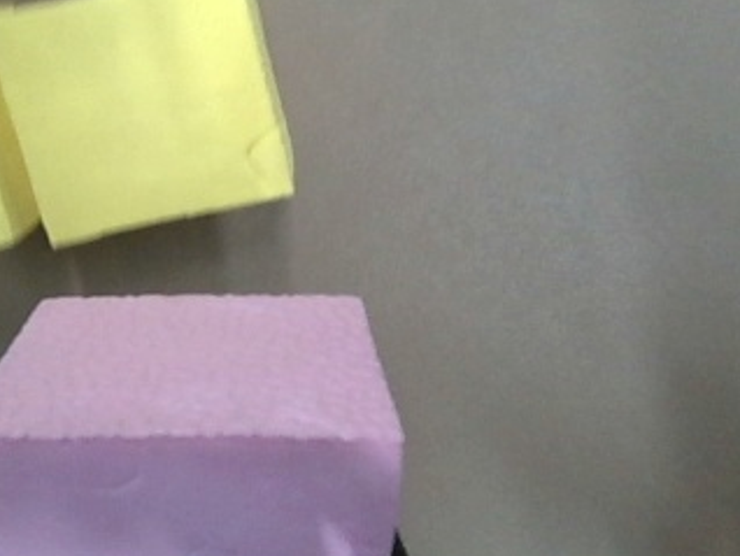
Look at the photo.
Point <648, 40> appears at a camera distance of 0.274 m.
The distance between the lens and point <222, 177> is 0.214 m.
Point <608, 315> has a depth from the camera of 0.301 m.
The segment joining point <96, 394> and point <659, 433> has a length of 0.236 m.
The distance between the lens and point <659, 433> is 0.316 m.
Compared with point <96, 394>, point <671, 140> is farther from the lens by 0.160 m.
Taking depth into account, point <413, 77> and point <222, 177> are 0.083 m apart.
